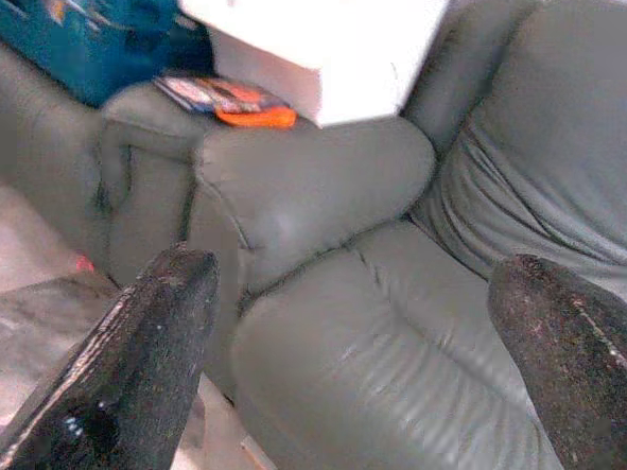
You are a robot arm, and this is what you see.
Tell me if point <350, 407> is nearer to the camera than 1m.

yep

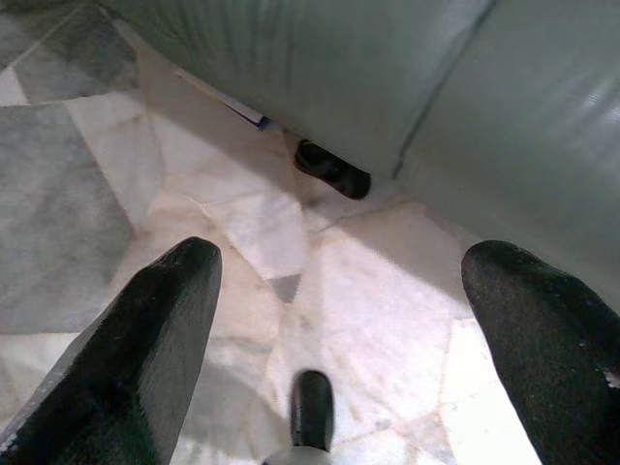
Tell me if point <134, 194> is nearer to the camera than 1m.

yep

